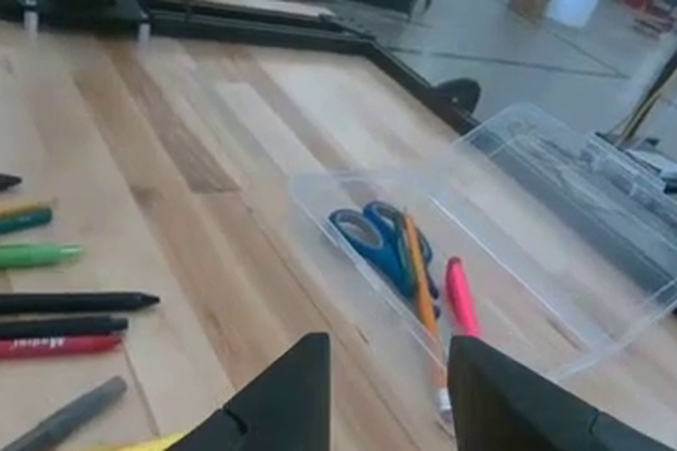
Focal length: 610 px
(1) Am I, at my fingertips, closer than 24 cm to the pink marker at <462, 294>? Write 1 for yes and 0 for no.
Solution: 0
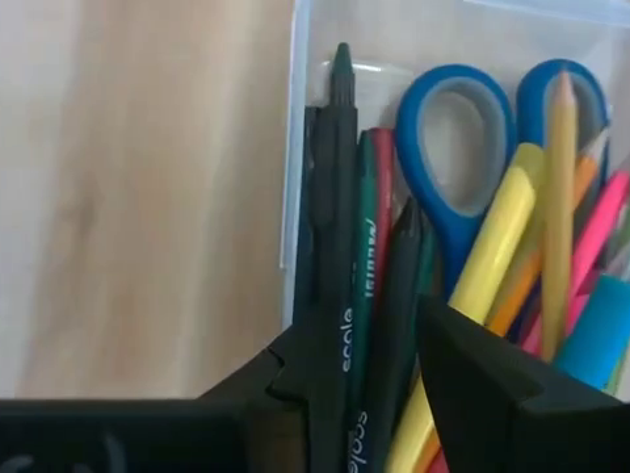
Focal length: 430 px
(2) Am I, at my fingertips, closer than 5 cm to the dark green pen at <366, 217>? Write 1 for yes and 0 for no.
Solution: 1
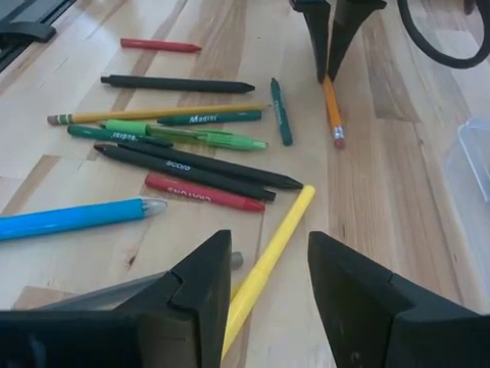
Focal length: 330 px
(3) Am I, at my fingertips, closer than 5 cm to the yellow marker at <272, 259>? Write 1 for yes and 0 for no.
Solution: 0
